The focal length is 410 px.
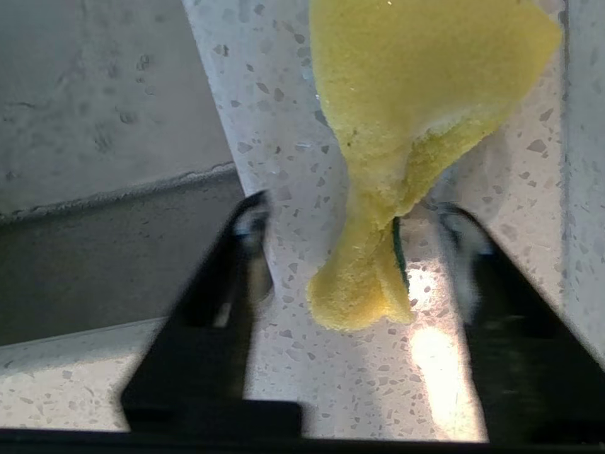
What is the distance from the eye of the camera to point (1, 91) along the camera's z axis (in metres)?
0.324

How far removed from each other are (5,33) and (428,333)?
0.363 m

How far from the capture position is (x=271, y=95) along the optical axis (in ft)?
0.389

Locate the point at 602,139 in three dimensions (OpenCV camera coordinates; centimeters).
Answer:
(7.6, -2.2, 9.9)

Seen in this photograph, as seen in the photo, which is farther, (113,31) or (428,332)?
(113,31)

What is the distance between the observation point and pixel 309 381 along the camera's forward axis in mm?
160

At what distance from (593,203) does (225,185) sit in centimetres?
26.5

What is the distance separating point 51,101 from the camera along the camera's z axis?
0.324 metres

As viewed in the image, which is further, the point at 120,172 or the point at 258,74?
the point at 120,172

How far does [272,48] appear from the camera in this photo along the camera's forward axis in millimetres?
113

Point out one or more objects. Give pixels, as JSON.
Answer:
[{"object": "sponge", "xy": [411, 125]}]

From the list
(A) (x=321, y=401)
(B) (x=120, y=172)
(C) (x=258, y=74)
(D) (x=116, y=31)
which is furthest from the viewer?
(B) (x=120, y=172)

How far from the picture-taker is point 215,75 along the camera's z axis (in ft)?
0.386

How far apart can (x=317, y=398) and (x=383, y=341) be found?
0.038 m

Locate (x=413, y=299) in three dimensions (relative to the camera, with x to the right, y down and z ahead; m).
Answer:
(0.040, 0.026, 0.143)

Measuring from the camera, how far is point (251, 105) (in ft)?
0.395

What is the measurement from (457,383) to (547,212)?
0.074 meters

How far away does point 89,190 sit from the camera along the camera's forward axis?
351 mm
